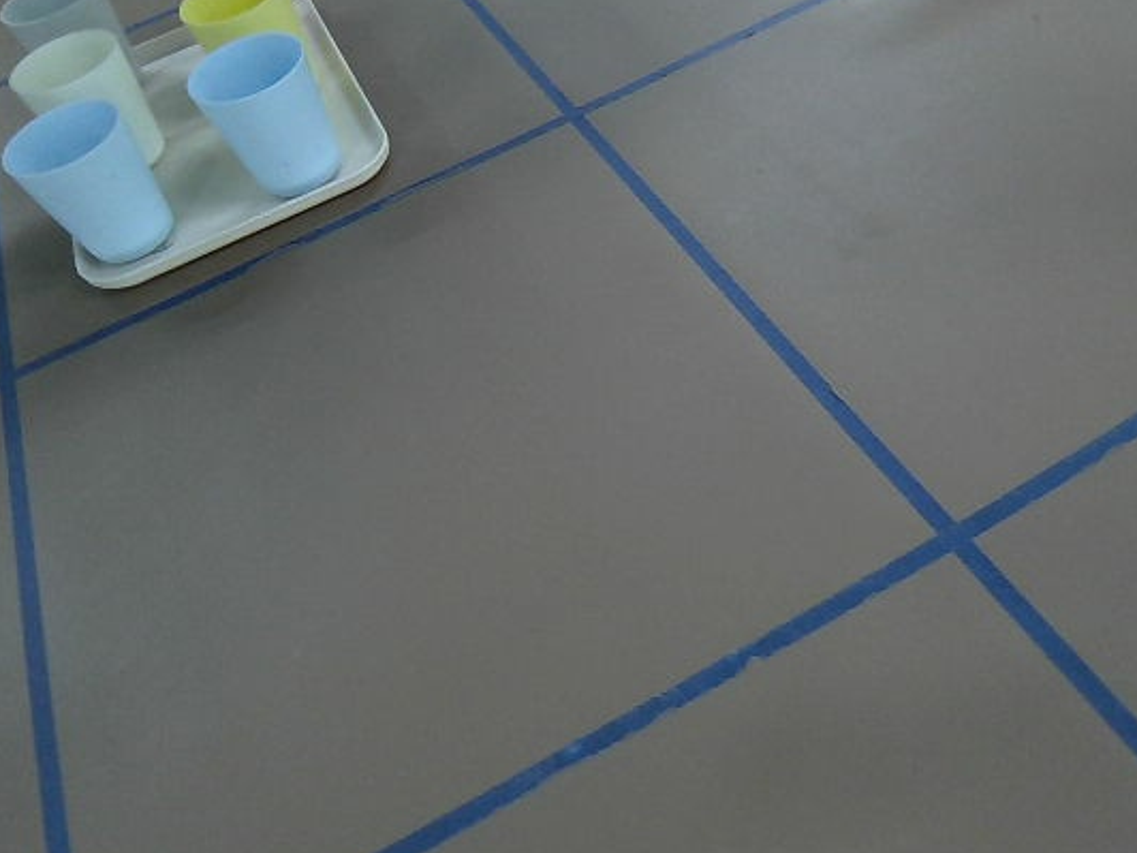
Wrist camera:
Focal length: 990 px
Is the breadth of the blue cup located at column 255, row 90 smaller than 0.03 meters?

no

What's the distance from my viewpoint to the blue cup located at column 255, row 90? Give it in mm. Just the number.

652

